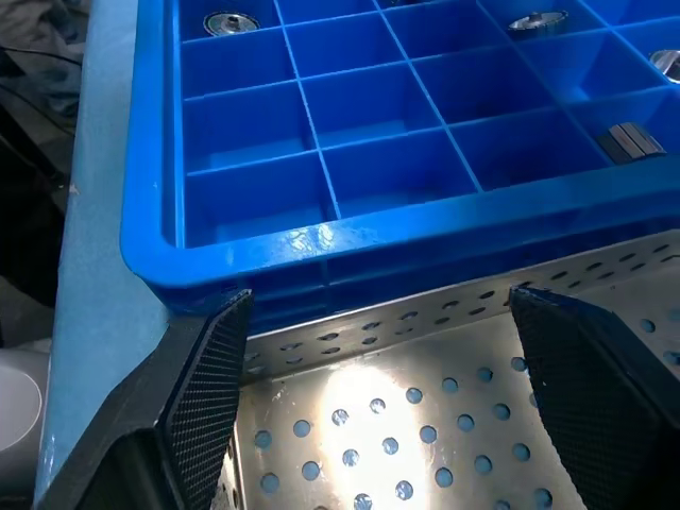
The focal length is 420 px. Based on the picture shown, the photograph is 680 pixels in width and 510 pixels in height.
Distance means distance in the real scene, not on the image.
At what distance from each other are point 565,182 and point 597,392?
79 mm

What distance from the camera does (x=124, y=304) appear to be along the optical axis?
19.3 cm

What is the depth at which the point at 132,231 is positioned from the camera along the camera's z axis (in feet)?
0.420

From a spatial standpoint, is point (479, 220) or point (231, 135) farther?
point (231, 135)

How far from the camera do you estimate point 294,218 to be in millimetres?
197

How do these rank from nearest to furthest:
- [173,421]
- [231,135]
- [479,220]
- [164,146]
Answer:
[173,421], [479,220], [164,146], [231,135]

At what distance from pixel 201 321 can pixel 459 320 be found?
0.123 metres

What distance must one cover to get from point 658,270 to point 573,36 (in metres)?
0.123

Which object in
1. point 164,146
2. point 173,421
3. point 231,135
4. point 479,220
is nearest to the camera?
point 173,421

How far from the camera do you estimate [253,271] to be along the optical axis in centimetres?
11.8

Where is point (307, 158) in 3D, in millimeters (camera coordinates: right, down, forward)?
(-11, -37, 168)

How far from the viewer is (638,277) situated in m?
0.185

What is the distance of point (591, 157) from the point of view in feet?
0.557

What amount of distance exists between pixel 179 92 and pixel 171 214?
7.7 cm

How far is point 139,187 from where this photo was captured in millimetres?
139

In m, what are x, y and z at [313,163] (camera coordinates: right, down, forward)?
(-0.008, -0.036, 0.171)

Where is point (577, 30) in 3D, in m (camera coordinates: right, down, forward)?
(0.139, -0.128, 0.239)

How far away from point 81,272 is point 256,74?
137mm

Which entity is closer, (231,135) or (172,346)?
(172,346)

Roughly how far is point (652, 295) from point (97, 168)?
0.950ft

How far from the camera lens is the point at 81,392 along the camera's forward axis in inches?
6.81

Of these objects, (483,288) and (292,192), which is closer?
(483,288)

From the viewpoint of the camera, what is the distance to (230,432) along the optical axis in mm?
83
